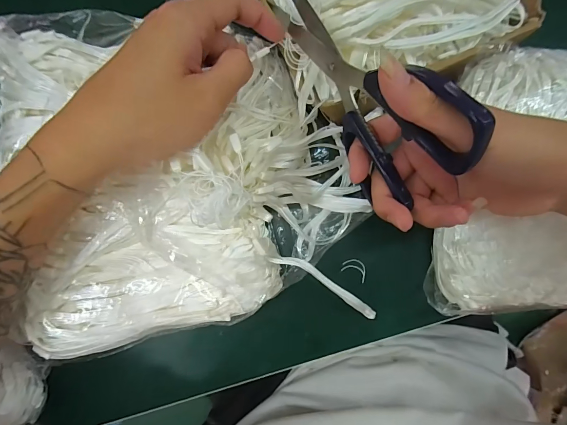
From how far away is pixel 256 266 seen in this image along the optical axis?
0.234 metres

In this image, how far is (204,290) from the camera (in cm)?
23.2

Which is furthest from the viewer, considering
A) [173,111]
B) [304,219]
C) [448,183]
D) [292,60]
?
[304,219]

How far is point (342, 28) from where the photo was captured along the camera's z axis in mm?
235

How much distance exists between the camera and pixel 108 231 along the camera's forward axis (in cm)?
23.4

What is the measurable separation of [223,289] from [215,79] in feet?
0.451

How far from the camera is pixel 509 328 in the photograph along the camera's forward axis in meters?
0.942

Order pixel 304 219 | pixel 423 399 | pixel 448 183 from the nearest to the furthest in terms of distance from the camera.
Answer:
pixel 448 183 < pixel 304 219 < pixel 423 399

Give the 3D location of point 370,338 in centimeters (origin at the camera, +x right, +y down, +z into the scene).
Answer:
(7.4, 10.8, 27.9)

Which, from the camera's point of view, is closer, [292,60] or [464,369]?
[292,60]

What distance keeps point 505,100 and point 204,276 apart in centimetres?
25.0

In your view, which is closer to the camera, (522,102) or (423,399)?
(522,102)

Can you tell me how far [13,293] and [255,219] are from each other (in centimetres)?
15.1

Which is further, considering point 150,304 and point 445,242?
point 445,242

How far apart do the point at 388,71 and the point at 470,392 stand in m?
0.361

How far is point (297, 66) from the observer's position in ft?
0.822

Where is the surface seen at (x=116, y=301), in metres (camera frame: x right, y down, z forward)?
(-0.108, 0.058, 0.216)

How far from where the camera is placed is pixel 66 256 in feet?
0.757

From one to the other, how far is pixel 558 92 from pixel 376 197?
0.493ft

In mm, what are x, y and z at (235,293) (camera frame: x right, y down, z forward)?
(-34, 58, 234)

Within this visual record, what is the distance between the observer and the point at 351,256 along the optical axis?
28.2 cm

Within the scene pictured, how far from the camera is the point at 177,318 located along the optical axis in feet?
0.762
